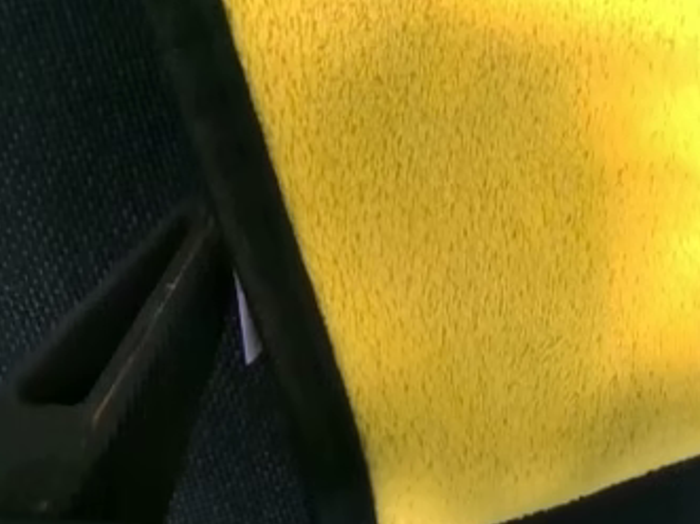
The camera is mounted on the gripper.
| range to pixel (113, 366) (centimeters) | 9 |
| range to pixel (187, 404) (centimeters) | 10 |
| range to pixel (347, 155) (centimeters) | 10 |
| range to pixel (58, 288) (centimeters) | 13 |
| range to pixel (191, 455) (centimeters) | 13 |
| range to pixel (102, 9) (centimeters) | 12 |
